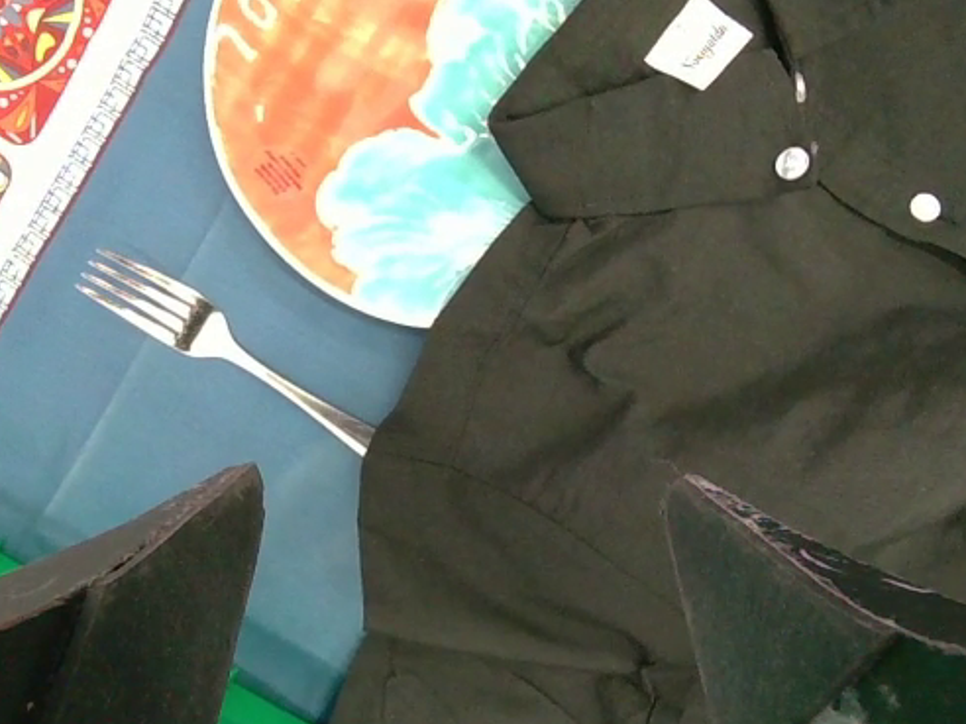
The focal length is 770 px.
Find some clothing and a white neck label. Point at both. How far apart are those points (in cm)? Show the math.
Clothing: pixel (880, 373), depth ≈ 28.3 cm
White neck label: pixel (701, 40), depth ≈ 28.0 cm
Offset in the image plane ≈ 14.0 cm
Depth offset = 28.3 − 28.0 = 0.3 cm
Distance = √(offset in the image plane² + depth offset²) = √(14.0² + 0.3²) = 14.0 cm
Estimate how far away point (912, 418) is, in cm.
26.6
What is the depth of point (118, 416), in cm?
34.5
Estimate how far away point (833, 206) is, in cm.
30.4
